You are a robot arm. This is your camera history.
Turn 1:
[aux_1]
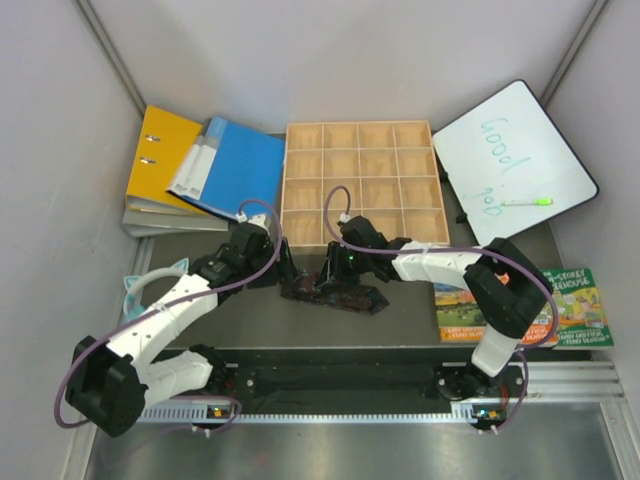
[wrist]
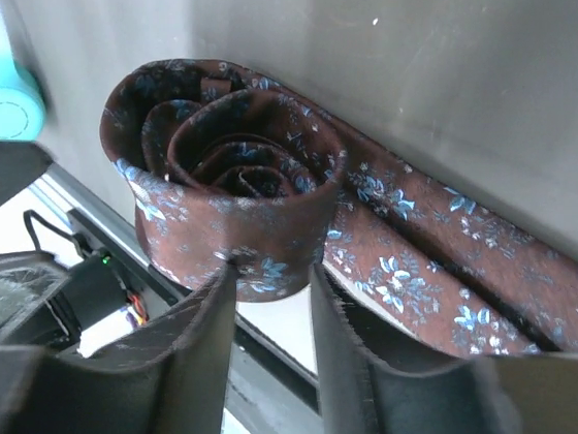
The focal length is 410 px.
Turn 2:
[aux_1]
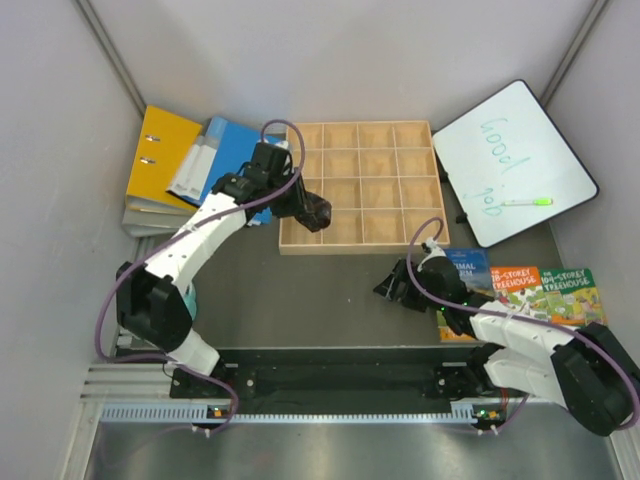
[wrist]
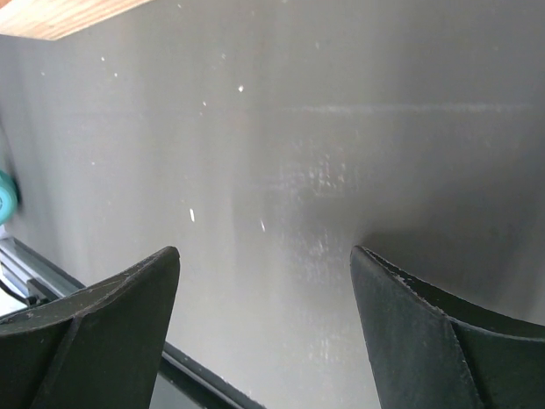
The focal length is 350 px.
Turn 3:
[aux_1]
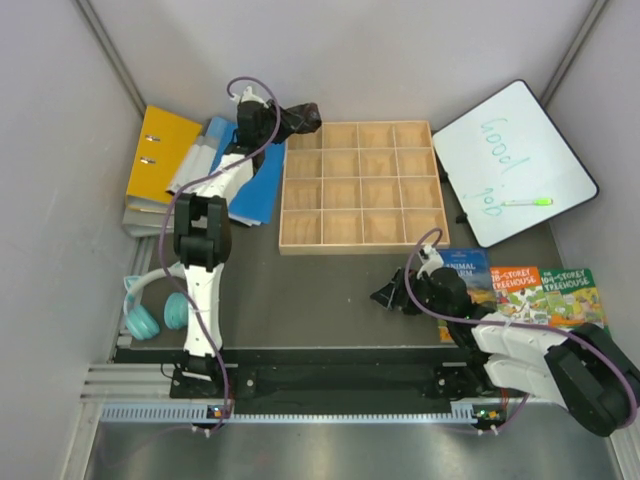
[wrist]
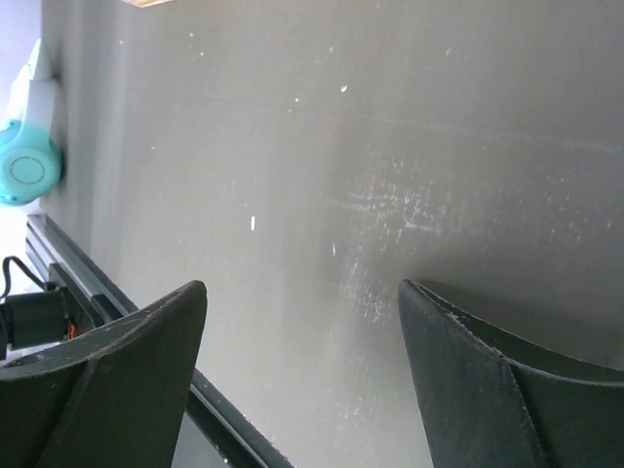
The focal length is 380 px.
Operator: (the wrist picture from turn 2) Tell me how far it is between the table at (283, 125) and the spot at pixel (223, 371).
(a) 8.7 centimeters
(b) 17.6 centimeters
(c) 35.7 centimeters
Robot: b
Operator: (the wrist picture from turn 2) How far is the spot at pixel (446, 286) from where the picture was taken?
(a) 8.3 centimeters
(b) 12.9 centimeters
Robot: b
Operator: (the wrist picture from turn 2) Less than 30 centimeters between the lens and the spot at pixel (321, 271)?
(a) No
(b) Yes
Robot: b
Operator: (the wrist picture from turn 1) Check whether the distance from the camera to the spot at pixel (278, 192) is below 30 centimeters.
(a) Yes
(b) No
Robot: a
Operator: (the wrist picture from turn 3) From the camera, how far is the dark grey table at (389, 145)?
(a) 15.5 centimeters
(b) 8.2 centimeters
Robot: a
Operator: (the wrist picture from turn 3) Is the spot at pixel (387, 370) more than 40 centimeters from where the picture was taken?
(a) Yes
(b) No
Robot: b
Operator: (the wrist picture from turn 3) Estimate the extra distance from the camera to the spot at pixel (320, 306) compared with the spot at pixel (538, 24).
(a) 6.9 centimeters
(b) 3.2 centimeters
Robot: a
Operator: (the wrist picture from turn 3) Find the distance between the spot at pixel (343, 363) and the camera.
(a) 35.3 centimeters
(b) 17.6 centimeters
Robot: b
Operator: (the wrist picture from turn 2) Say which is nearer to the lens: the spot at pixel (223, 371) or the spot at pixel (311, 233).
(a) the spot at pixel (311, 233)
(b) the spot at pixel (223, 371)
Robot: a
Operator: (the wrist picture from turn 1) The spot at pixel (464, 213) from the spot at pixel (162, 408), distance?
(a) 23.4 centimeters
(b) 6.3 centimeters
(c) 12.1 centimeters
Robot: c
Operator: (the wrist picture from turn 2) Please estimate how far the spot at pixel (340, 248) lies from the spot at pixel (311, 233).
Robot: 1.6 centimeters
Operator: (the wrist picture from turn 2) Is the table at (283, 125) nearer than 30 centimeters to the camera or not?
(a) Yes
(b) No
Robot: a
